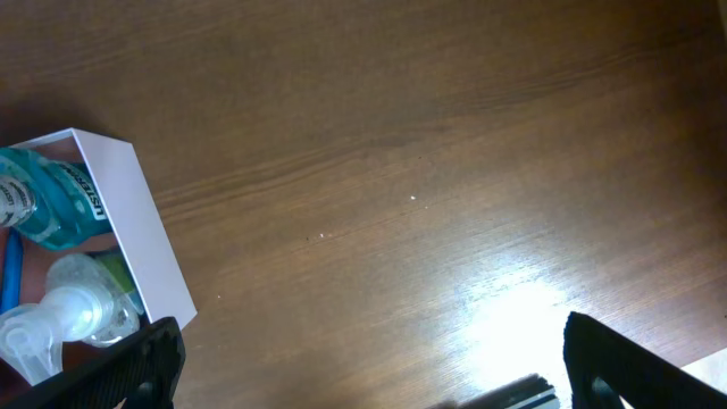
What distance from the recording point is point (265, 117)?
391mm

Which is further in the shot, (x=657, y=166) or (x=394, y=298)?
(x=657, y=166)

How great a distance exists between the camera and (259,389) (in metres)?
0.400

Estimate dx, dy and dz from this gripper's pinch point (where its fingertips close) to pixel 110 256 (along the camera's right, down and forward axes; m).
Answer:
(-0.204, 0.009, 0.205)

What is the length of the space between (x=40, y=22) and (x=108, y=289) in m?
0.290

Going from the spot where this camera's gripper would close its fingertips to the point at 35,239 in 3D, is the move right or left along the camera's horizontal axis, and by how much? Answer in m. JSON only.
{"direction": "left", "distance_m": 0.219}

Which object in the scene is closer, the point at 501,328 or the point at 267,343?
the point at 267,343

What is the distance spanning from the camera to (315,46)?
39.6 centimetres

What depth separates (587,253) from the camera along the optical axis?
0.440 m

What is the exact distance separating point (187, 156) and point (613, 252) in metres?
0.504

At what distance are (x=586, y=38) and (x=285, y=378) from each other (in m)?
0.525

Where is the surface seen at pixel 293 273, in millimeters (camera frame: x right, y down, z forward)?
(-72, 76, 400)

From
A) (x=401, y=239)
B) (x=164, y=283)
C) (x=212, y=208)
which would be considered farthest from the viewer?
(x=401, y=239)

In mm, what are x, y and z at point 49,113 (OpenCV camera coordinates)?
(-312, -91, 367)

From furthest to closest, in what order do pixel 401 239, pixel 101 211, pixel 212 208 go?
pixel 401 239 > pixel 212 208 > pixel 101 211

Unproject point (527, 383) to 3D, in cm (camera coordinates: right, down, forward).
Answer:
(19.8, 21.3, 43.2)

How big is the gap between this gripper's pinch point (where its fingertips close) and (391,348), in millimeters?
348

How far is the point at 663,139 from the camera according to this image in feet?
1.471

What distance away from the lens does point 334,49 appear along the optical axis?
398 mm

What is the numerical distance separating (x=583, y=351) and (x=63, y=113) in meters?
0.469

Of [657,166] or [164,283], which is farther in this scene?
[657,166]

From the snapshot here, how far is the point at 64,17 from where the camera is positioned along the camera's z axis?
36.7 centimetres

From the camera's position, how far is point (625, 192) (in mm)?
444

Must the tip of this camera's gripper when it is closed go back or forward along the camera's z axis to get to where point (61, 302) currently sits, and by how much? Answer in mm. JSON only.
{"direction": "forward", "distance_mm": 151}

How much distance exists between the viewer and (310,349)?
0.405 metres

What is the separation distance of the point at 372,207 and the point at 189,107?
0.219 m

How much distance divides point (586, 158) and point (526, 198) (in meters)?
0.090
